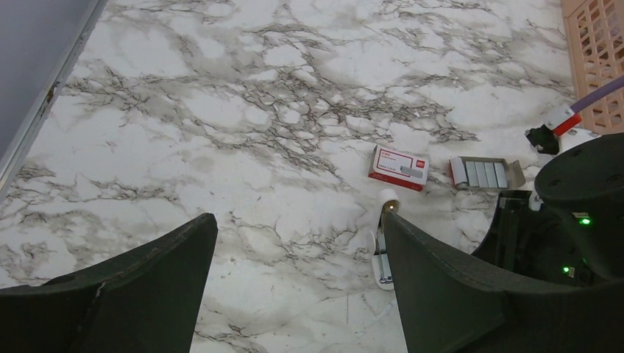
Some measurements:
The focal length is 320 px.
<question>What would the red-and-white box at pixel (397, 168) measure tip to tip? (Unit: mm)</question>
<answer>close to 70 millimetres</answer>
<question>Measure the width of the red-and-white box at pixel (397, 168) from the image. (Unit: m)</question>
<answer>Approximately 0.040 metres.</answer>
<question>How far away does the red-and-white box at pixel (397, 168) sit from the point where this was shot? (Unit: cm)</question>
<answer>That's 38.7 centimetres.</answer>
